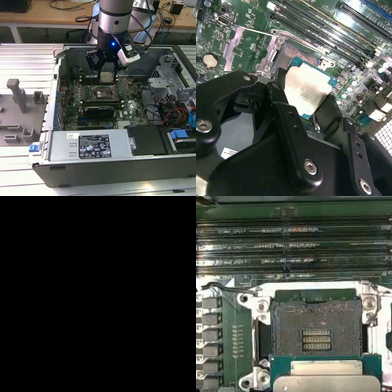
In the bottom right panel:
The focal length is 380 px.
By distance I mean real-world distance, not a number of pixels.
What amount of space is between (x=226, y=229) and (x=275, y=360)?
127 mm

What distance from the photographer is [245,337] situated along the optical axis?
0.257m

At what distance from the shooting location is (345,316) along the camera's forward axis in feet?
0.824

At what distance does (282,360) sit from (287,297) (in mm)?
103

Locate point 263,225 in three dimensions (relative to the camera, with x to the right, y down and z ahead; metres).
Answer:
(-0.020, -0.046, 0.252)

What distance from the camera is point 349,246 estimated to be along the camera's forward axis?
25.0cm

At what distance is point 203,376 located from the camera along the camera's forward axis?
25.9cm

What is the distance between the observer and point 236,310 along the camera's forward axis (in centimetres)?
25.6

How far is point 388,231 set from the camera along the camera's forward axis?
0.810 ft

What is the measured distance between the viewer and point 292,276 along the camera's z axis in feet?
0.831

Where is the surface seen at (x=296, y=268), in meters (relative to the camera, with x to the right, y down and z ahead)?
(0.002, -0.017, 0.252)

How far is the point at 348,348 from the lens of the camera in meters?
0.252

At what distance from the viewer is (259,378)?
0.830 feet

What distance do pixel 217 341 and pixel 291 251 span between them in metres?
0.076

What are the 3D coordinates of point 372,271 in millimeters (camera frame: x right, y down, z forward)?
(52, -15, 251)
